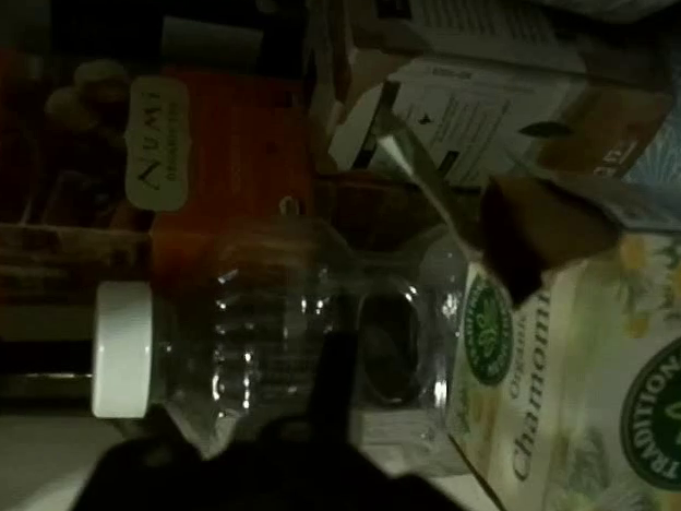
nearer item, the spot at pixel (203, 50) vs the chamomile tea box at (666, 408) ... The chamomile tea box at (666, 408)
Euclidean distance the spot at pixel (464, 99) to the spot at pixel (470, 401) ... 0.12 meters
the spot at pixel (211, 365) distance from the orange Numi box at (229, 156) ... 0.12 meters
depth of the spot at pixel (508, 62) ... 0.29 meters
